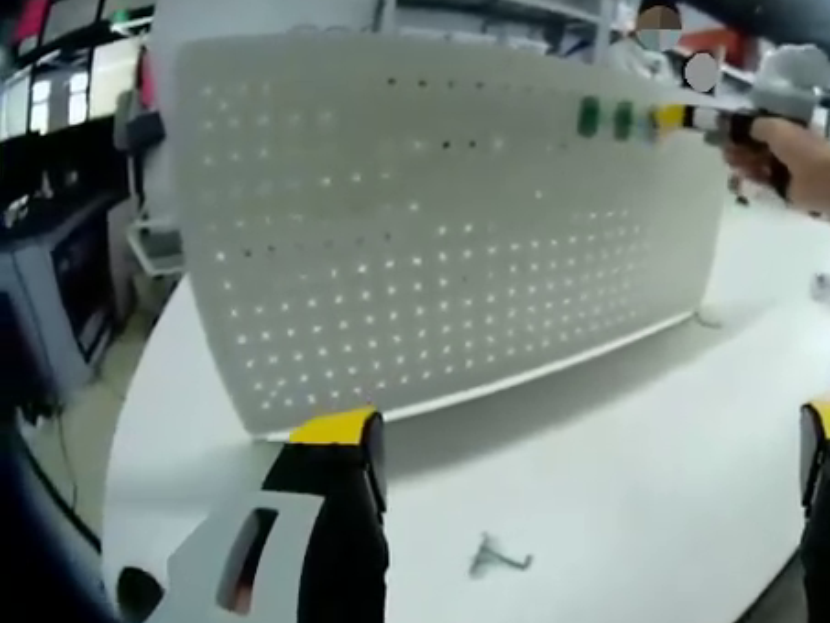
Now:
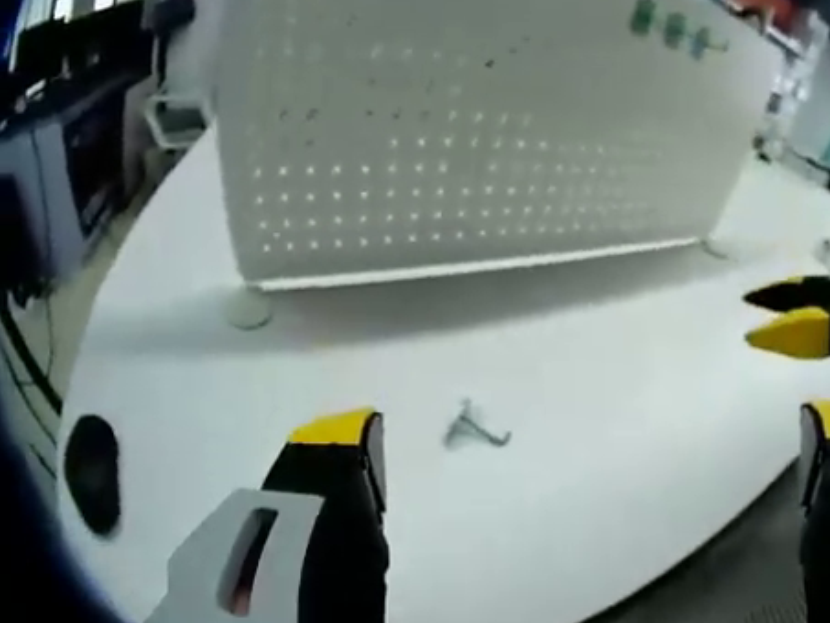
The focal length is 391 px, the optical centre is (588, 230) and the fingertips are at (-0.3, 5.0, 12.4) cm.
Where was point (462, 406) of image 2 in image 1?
[481, 538]
